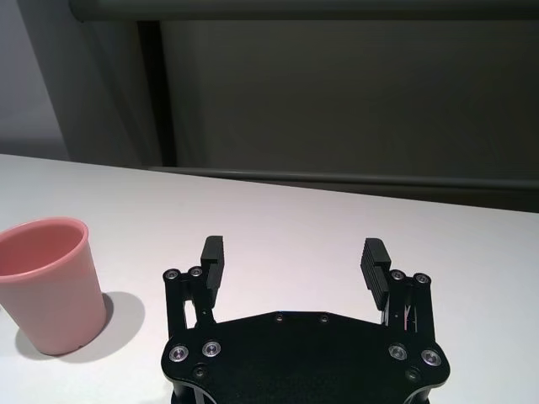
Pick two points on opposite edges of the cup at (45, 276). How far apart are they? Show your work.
Actual size ≈ 10.1 cm
Edges: (33, 222), (64, 354)
Apparent size = √((64 - 33)² + (354 - 222)²) = 136 px
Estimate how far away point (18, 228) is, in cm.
24.0
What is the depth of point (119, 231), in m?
0.380
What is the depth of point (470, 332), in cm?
25.9
